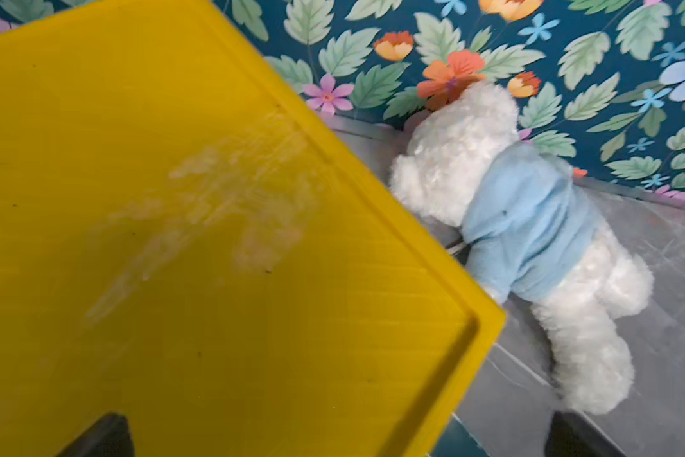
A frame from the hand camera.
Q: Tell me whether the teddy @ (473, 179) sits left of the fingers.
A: No.
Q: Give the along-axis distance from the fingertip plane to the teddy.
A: 29.8 centimeters.
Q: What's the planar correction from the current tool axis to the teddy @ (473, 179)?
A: 11.6 centimeters to the right, 8.3 centimeters down.
